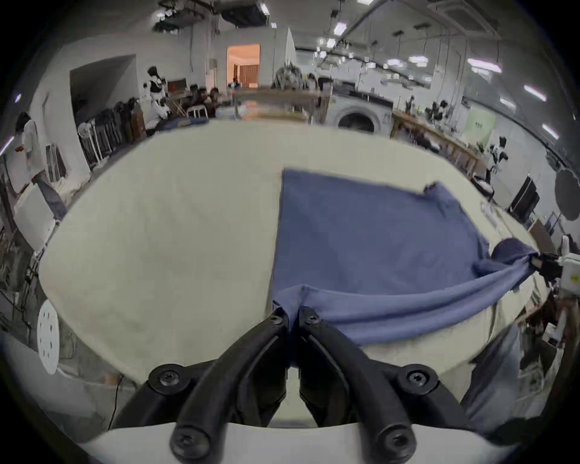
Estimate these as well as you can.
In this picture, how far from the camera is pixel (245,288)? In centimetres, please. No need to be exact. 22
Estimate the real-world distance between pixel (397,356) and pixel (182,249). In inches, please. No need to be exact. 13
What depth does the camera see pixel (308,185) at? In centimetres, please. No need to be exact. 38
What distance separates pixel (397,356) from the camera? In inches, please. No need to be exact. 5
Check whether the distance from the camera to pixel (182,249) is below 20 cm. nope
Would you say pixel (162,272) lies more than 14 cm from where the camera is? yep
